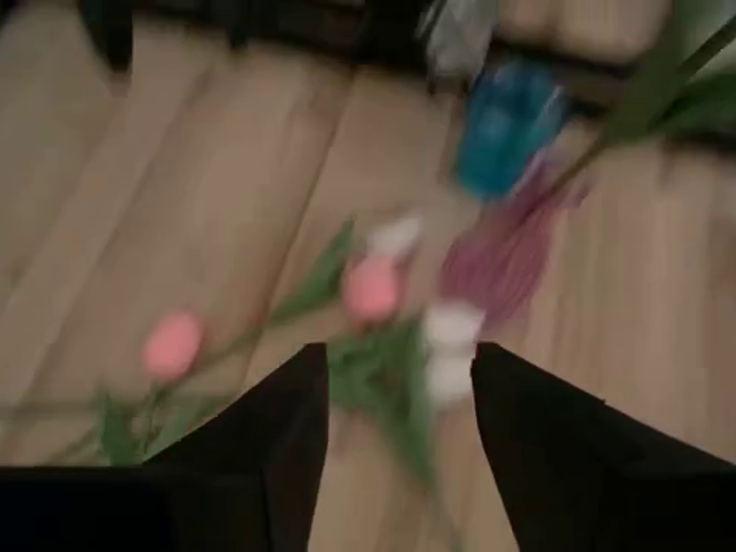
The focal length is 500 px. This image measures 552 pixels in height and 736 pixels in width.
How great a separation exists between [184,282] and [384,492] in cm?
20.6

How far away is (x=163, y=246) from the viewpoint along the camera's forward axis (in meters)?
0.38

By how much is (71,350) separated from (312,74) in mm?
305

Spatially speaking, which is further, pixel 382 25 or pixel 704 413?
pixel 382 25

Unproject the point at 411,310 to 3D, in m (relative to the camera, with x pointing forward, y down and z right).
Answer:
(0.371, 0.026, 0.032)

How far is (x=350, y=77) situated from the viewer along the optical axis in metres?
0.46

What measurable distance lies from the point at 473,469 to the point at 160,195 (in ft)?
1.02

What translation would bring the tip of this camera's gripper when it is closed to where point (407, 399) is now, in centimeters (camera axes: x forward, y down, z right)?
(22.5, 6.3, 1.8)

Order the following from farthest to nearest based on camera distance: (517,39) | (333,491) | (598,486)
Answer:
(517,39)
(333,491)
(598,486)

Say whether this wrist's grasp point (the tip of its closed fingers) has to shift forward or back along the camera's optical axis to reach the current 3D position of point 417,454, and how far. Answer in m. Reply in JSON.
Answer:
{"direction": "forward", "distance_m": 0.218}

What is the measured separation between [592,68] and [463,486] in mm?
391

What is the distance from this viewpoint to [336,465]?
0.33 m

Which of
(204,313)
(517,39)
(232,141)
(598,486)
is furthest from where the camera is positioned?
(517,39)

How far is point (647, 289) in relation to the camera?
389 millimetres

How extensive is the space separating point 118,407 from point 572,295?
0.34 metres

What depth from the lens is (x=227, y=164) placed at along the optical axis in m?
0.41

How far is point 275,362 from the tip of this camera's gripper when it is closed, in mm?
255

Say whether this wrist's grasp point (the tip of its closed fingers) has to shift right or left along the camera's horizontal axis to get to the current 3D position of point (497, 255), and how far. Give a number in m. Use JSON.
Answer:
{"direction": "right", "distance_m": 0.093}

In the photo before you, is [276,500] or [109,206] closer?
[276,500]

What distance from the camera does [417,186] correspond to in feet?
1.36

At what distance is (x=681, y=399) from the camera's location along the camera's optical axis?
356mm

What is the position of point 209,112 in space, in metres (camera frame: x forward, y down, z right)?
(0.431, -0.142, -0.139)

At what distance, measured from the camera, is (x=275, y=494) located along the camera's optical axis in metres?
0.06

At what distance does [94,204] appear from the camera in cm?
39.0

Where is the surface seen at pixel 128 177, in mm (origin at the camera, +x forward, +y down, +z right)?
(402, -81, -196)

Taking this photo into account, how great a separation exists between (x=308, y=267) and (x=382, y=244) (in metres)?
0.06

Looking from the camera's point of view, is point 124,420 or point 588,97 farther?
point 588,97
